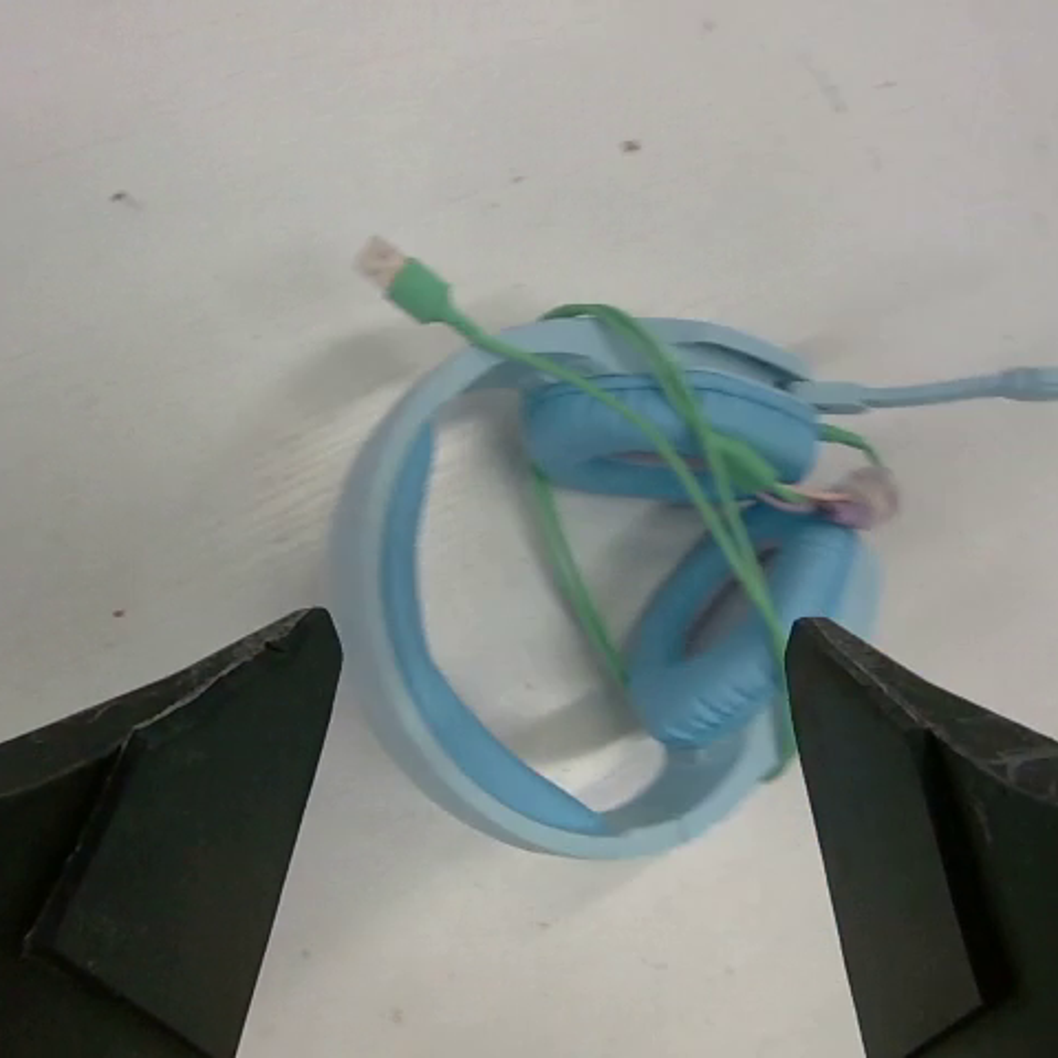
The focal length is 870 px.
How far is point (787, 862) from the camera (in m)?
0.392
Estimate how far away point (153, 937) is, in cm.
9.1
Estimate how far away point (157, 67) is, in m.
0.321
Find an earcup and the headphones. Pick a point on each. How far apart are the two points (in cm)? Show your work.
Earcup: at (578, 439), depth ≈ 29.9 cm
Headphones: at (735, 406), depth ≈ 29.4 cm
Offset in the image plane ≈ 5.4 cm
Depth offset = 29.9 − 29.4 = 0.5 cm
Total distance = √(offset in the image plane² + depth offset²) = √(5.4² + 0.5²) = 5.4 cm
